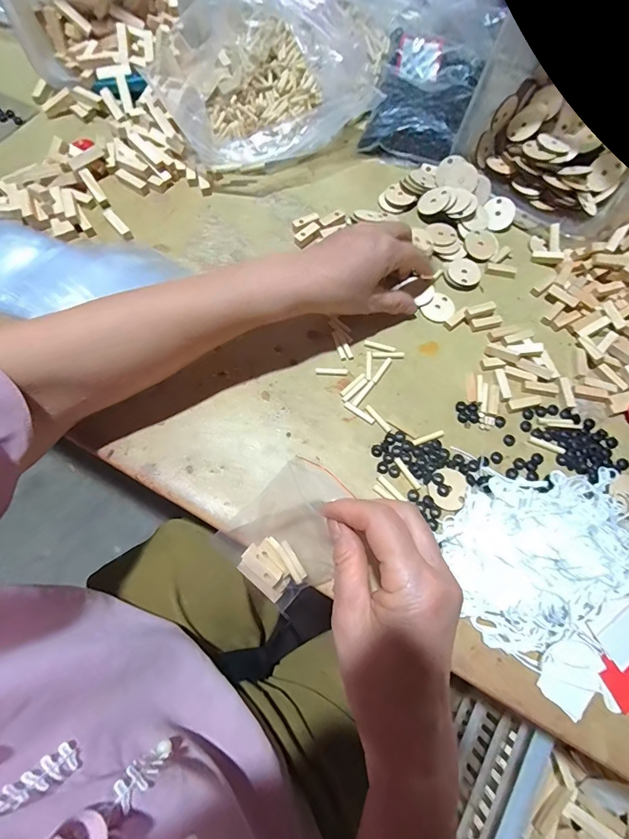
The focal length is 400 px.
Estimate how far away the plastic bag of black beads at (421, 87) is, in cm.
47.8
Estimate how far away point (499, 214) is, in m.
0.44
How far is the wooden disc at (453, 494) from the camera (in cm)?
32.7
